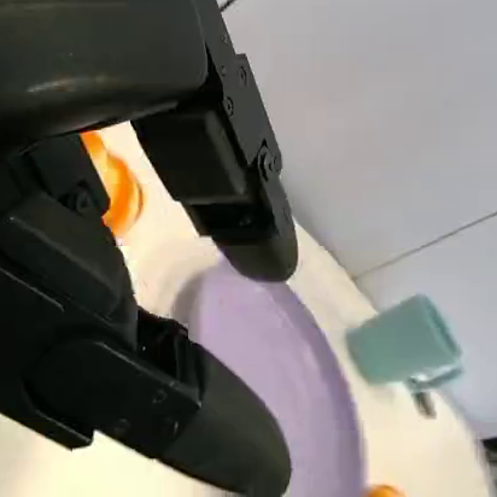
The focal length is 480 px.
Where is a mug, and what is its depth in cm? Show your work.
Pixel: (407, 345)
Edge pixels: (363, 376), (447, 329)
Size in the image = sqrt((447 - 363)^2 + (376 - 329)^2) = 96 px
Real size ≈ 11.2 cm
Distance from the camera = focal length * real size / size in the image = 480 * 11.2 / 96 = 56.0 cm
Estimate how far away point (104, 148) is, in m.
0.28
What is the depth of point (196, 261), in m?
0.40
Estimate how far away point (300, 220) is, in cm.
67.7
